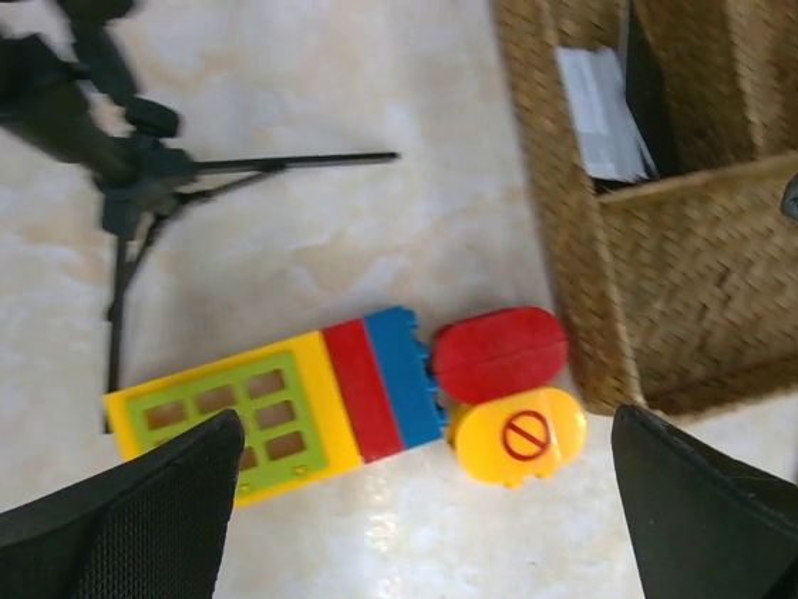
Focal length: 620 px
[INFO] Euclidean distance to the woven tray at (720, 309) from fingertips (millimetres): 240
